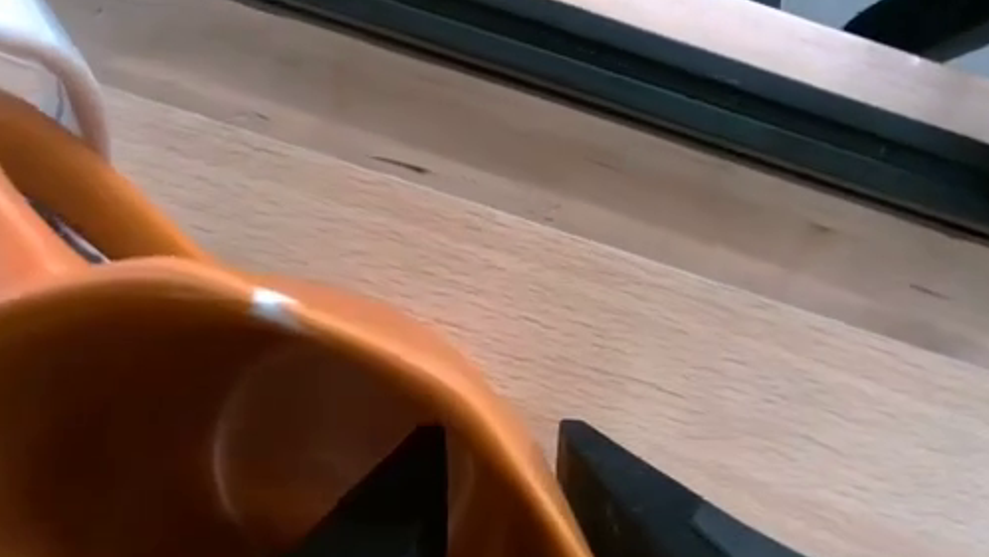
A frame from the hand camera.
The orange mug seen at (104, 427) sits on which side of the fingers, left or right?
Left

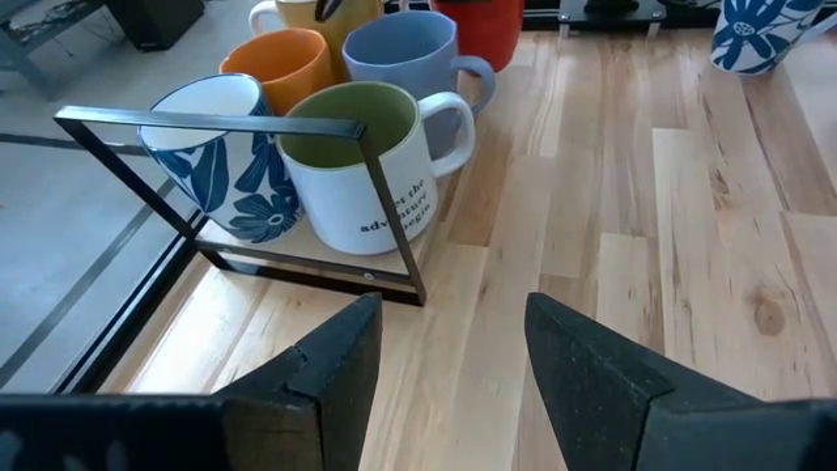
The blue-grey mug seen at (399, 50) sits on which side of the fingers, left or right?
Left

